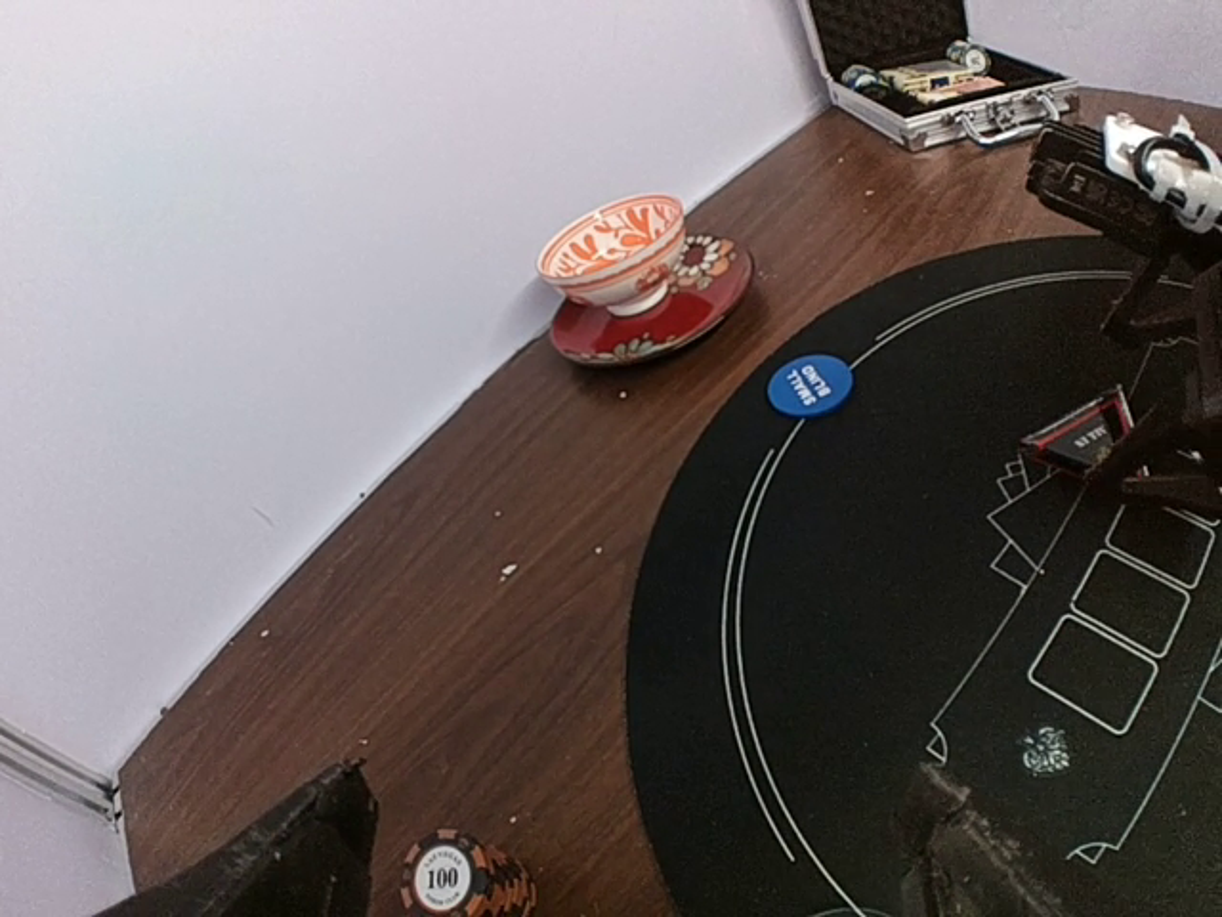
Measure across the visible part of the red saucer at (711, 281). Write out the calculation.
Physical span ≈ 15.0 cm
Edge pixels: (564, 355), (750, 257)
Span in the image = √((750 − 564)² + (355 − 257)²) = 210 px
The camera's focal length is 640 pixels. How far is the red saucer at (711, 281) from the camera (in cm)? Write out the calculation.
Depth = focal length × physical span ÷ span in the image = 640 × 15.0 ÷ 210 = 45.7 cm
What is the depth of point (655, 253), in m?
0.41
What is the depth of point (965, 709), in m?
0.21
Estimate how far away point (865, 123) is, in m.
0.57
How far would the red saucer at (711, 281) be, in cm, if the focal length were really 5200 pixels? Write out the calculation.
Depth = focal length × physical span ÷ span in the image = 5200 × 15.0 ÷ 210 = 371.4 cm
